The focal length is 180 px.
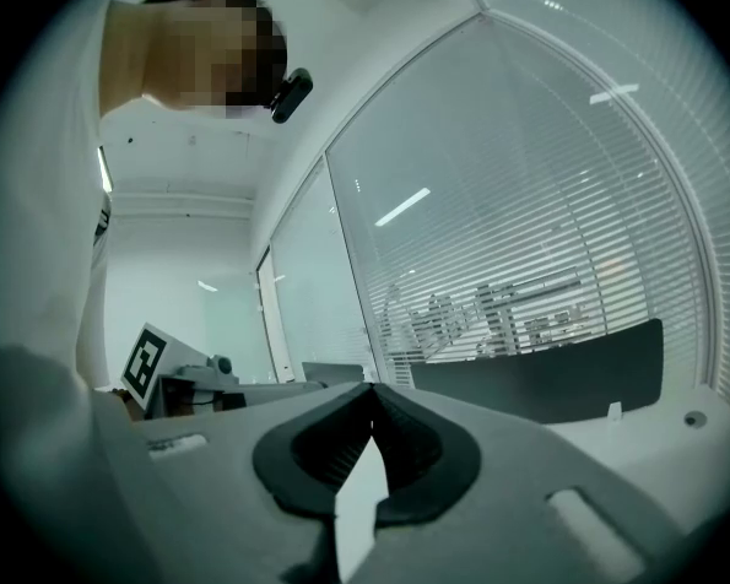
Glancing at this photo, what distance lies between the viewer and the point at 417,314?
66.5 cm

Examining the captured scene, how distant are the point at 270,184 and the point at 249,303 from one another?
147.3 centimetres

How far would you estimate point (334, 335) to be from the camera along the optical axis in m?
1.046

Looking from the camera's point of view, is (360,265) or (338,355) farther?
(338,355)

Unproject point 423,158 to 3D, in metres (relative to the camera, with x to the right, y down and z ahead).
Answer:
(0.213, -0.492, 0.576)

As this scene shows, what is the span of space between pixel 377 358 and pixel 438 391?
0.319 meters

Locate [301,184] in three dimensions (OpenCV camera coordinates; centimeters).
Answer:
(-46.9, -77.5, 120.2)

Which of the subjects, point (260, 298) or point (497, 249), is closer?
point (497, 249)

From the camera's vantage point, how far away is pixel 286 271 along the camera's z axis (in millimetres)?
1496

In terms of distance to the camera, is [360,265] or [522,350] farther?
[360,265]

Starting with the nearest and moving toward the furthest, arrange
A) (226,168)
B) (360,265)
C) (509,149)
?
(509,149) < (360,265) < (226,168)

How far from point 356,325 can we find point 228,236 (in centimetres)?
246.5

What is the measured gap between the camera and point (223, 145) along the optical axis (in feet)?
4.779

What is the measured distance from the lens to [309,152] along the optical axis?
111.9cm

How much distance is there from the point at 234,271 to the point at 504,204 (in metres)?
2.770

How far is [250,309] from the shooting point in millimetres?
2210

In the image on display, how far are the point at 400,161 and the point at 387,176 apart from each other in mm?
84

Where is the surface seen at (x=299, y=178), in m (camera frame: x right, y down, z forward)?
(-0.491, -0.842, 1.220)

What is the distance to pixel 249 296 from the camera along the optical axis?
2.238 metres

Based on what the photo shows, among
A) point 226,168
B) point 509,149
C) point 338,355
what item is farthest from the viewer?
point 226,168

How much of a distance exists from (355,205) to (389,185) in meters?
0.214

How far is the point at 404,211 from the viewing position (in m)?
0.668

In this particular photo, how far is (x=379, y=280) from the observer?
0.783 m
